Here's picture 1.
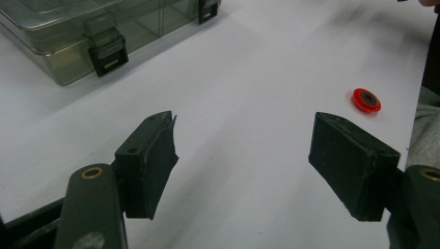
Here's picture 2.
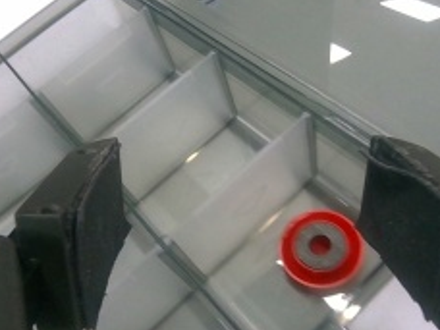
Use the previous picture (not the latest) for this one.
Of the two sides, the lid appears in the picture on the left.
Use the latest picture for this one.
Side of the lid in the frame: right.
